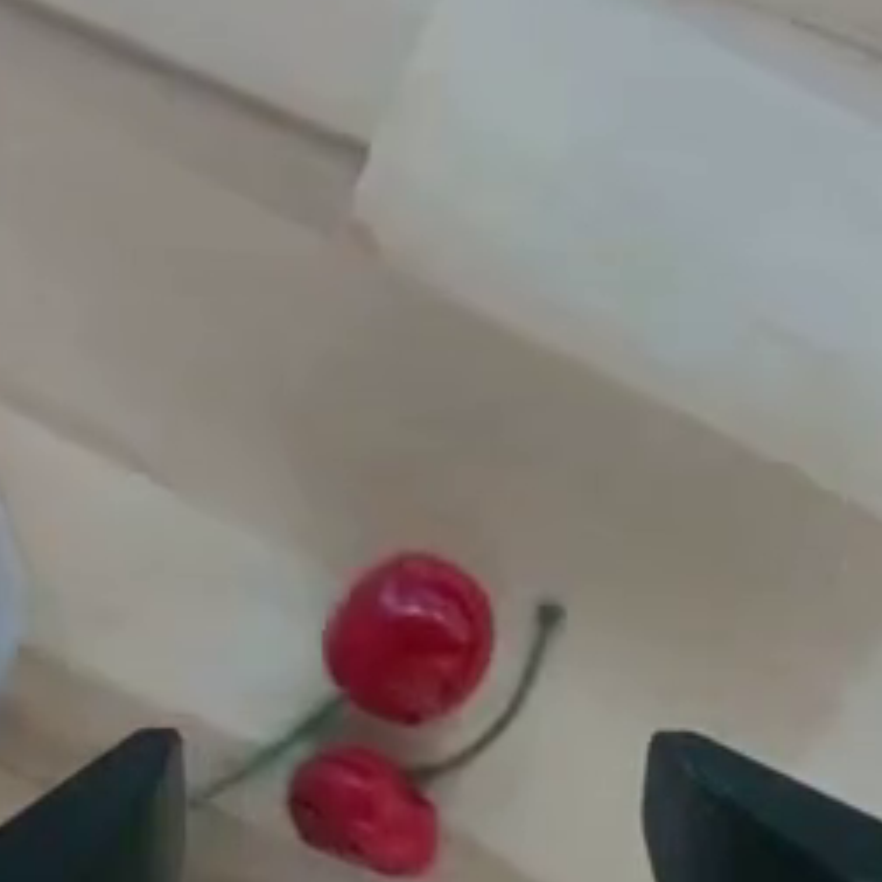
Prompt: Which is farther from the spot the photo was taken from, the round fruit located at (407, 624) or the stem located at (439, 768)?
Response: the stem

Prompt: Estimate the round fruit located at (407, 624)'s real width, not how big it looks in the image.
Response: approx. 0.023 m

